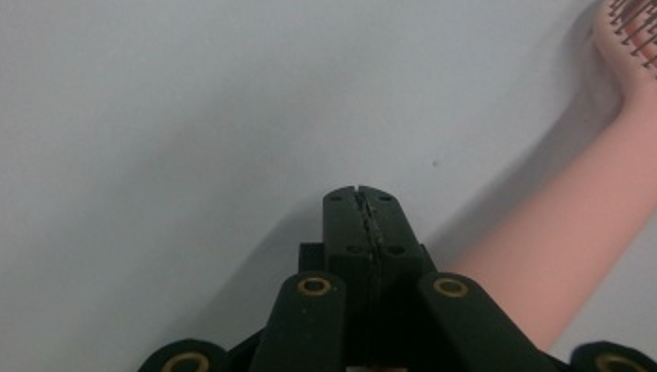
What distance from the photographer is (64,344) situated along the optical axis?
0.347ft

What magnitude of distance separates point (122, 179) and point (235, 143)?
1.39 inches

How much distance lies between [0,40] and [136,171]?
0.069 m

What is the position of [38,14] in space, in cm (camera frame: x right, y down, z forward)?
(-9.9, -5.9, 13.8)

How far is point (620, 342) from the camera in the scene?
11.1 centimetres

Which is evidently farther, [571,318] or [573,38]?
[573,38]

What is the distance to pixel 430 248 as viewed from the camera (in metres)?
0.116

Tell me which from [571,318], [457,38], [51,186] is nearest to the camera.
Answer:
[571,318]

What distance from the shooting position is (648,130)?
10.0cm

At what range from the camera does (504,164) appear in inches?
4.97

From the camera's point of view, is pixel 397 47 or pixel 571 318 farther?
pixel 397 47

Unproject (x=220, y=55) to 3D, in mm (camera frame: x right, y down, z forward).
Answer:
(-36, -43, 135)

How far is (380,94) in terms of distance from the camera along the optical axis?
0.132m

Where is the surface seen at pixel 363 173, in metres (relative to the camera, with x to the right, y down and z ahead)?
(0.010, -0.004, 0.124)

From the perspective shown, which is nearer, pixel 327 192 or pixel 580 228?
pixel 580 228

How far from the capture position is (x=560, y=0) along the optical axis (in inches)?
5.73

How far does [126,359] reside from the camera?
0.107 m

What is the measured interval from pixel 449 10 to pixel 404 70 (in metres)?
0.030

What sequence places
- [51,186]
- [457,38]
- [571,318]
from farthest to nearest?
[457,38], [51,186], [571,318]

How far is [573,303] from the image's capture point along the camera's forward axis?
0.301 feet

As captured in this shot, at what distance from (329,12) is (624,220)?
0.350 feet

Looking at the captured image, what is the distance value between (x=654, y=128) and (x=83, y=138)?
0.514 feet
